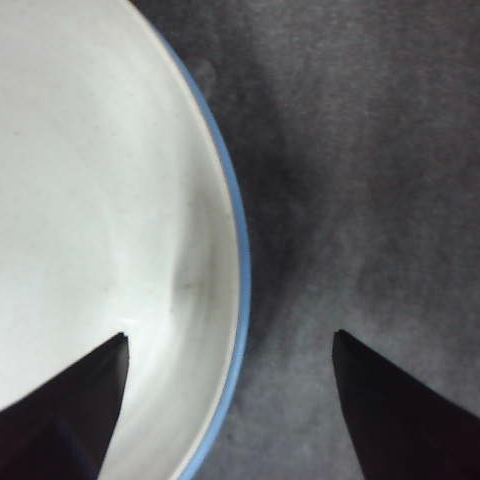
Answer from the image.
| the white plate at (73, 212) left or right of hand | left |
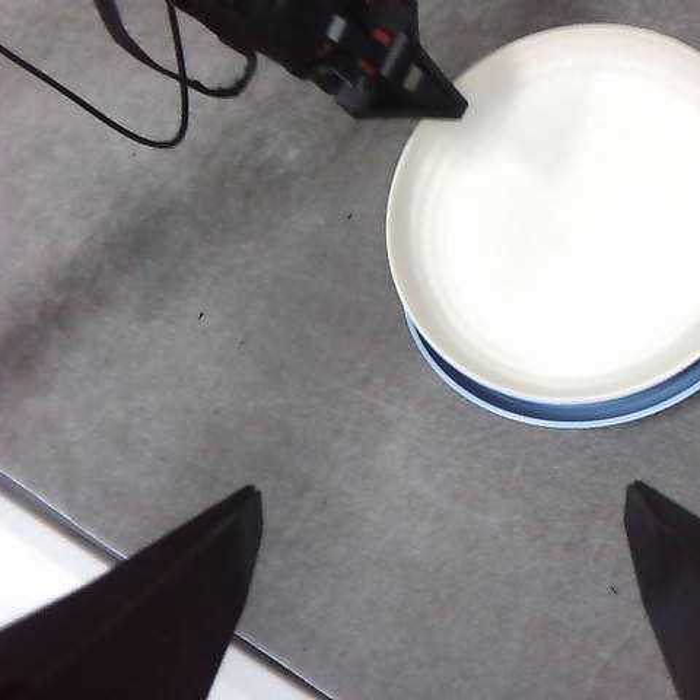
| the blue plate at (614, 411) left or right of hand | right |
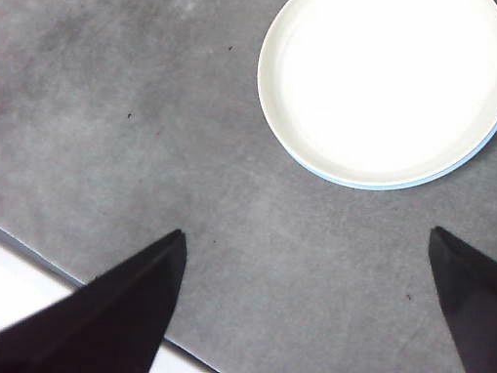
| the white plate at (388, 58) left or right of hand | right |
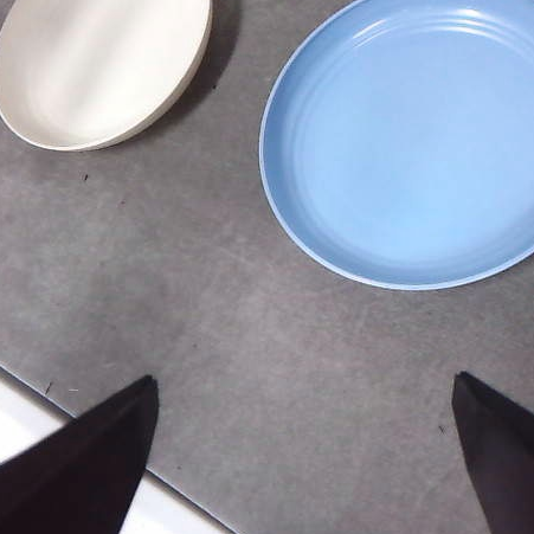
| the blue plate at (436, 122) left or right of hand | right |
